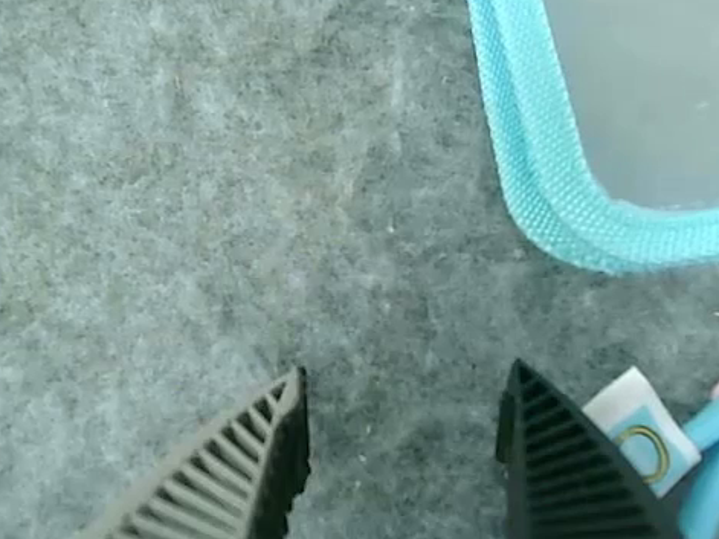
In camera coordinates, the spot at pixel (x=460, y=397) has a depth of 14.0cm.
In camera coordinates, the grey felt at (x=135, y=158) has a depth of 16.0cm.
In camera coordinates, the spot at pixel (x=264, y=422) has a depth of 11.2cm.
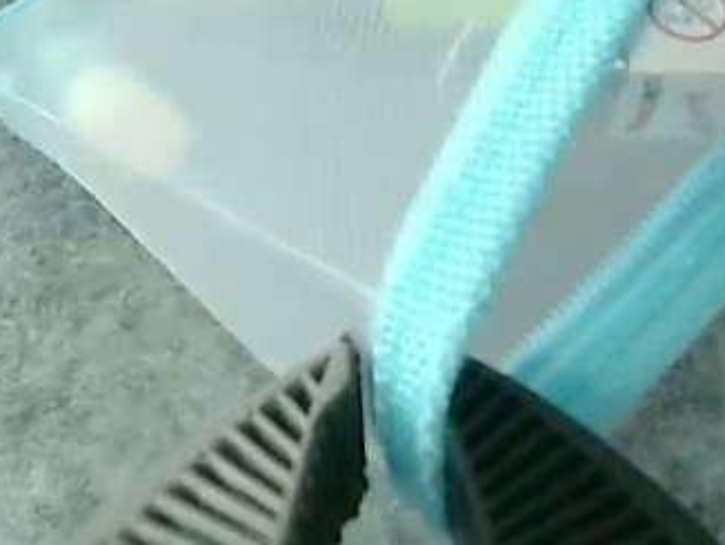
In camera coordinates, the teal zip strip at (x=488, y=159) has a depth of 10.3cm.
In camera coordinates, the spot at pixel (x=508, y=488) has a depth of 9.7cm.
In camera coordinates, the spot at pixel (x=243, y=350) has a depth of 21.3cm.
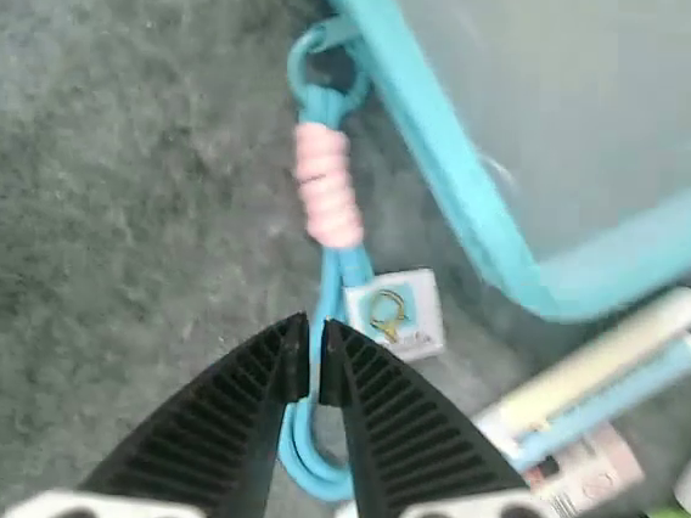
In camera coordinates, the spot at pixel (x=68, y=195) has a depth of 16.8cm.
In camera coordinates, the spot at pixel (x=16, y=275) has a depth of 17.5cm.
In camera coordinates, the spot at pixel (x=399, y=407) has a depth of 10.4cm.
